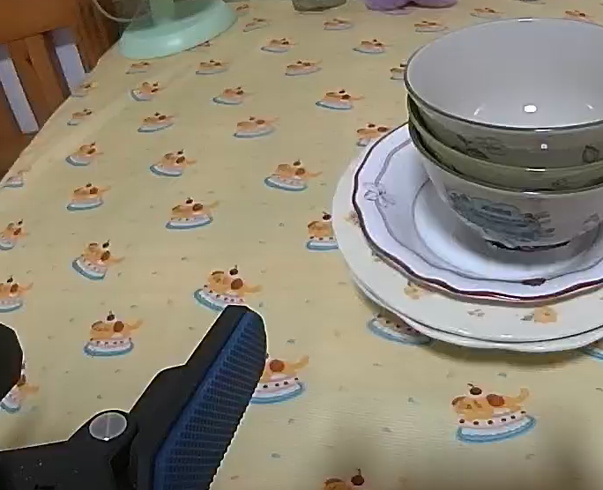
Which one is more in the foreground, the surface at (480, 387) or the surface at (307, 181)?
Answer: The surface at (480, 387)
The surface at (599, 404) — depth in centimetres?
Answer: Roughly 23.1 centimeters
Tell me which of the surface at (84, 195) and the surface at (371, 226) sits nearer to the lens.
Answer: The surface at (371, 226)
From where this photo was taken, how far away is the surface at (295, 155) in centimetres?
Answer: Roughly 44.0 centimeters
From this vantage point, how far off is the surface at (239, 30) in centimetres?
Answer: Roughly 67.2 centimeters
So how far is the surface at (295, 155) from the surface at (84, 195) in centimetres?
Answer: Roughly 19.4 centimeters
